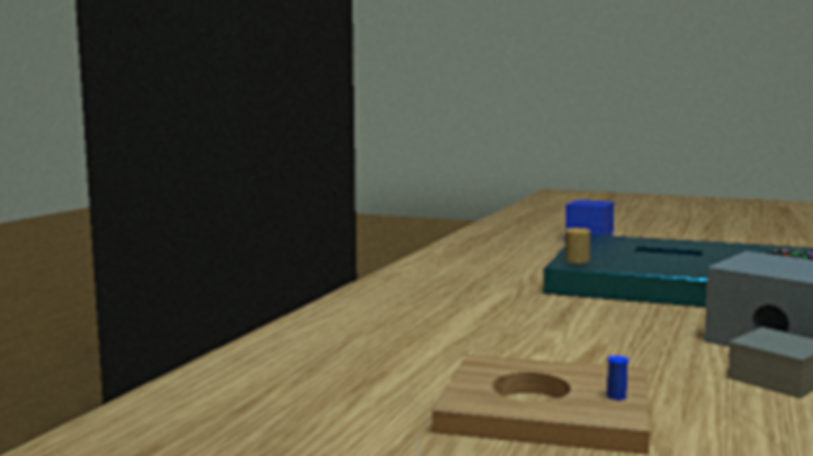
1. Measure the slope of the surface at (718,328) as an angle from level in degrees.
Around 90 deg
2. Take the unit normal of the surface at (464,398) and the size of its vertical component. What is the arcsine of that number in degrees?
Around 90 deg
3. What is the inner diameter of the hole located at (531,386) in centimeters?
Around 2.7 centimeters
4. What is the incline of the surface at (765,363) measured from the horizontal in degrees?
Around 89 deg
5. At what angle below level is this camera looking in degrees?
Around 10 deg
